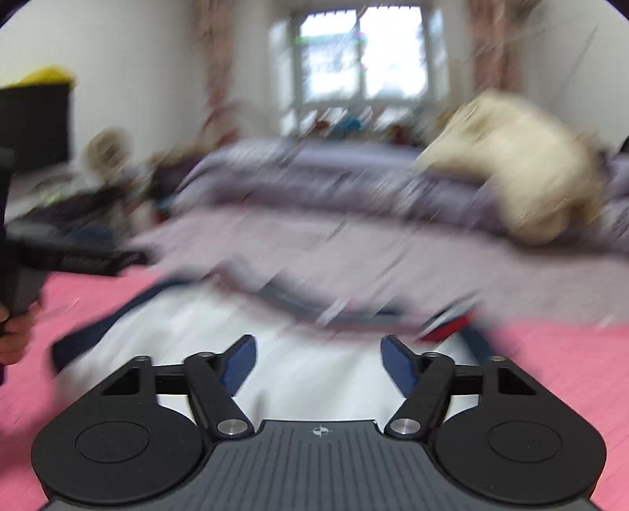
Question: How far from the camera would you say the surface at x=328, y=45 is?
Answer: Approximately 2.481 metres.

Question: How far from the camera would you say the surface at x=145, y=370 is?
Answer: Approximately 0.076 metres.

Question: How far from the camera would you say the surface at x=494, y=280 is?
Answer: Approximately 0.459 metres.

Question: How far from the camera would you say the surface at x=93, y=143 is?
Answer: Approximately 1.067 metres.

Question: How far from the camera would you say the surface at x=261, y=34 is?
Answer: Approximately 1.930 metres.

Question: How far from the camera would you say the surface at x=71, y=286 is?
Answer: Approximately 0.444 metres.

